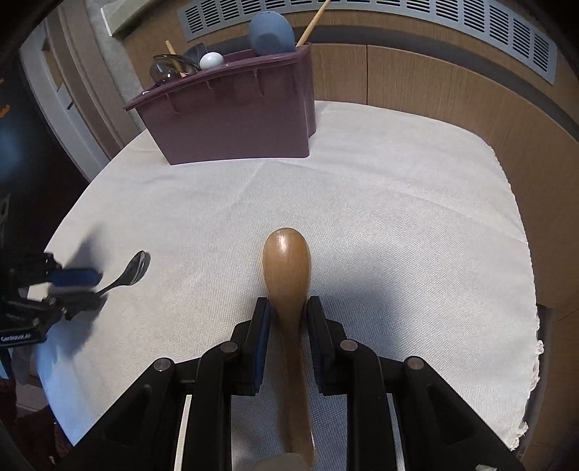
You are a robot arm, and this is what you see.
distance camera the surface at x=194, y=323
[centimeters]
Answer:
about 12.9 cm
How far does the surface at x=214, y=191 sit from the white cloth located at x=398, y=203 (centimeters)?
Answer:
about 16.0 cm
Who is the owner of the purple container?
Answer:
The photo does not show who owns the purple container.
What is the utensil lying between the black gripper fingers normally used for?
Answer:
Stirring or serving food
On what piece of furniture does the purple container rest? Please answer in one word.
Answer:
Table
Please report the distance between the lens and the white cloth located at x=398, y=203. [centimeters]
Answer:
about 15.8 cm
